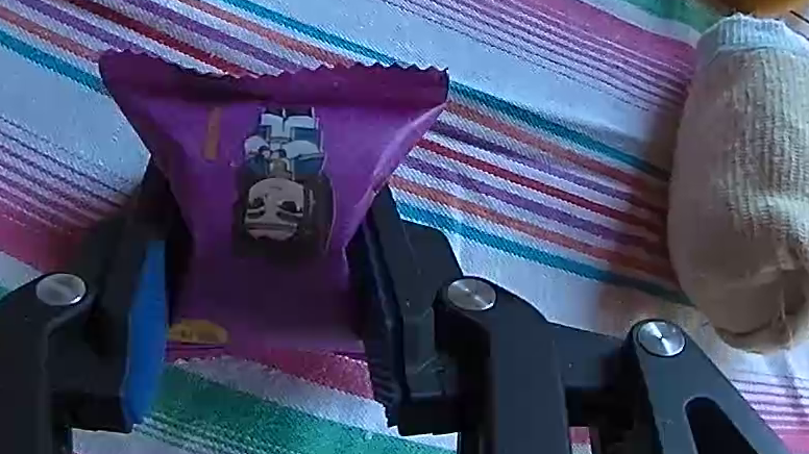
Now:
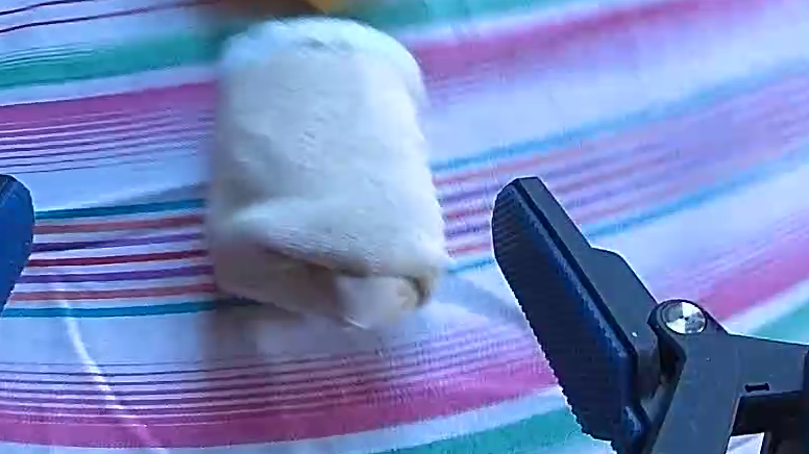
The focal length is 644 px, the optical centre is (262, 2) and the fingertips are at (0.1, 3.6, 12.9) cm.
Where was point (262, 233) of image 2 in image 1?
[792, 226]
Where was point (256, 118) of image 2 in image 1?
[790, 107]
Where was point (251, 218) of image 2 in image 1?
[784, 206]
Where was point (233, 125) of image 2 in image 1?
[767, 103]
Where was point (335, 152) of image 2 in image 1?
out of view
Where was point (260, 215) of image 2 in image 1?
[790, 206]
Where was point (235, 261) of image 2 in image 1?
[741, 244]
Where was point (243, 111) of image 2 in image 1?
[777, 95]
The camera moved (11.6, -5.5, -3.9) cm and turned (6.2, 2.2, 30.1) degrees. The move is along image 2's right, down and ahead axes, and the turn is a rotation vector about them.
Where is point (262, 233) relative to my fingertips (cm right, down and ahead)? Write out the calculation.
Same point in image 1: (792, 226)
Lens distortion: too large to triangulate
Depth by eye ≈ 13.5 cm
Right of the camera ≈ 0.0 cm
Down from the camera ≈ 5.1 cm
Offset = (right, down, depth) − fingertips = (0.0, 5.1, 13.5) − (0.1, 3.6, 12.9) = (-0.1, 1.5, 0.6) cm
Between the fingers? maybe
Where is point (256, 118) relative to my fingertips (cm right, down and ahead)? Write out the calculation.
Same point in image 1: (790, 107)
Lens distortion: too large to triangulate
Depth by eye ≈ 15.4 cm
Right of the camera = (x − centre x) × depth / focal length = (256 − 262) × 15.4 / 644 = -0.1 cm
Down from the camera = (y − centre y) × depth / focal length = (118 − 2) × 15.4 / 644 = 2.8 cm
Offset = (right, down, depth) − fingertips = (-0.1, 2.8, 15.4) − (0.1, 3.6, 12.9) = (-0.2, -0.8, 2.5) cm
Between the fingers? no
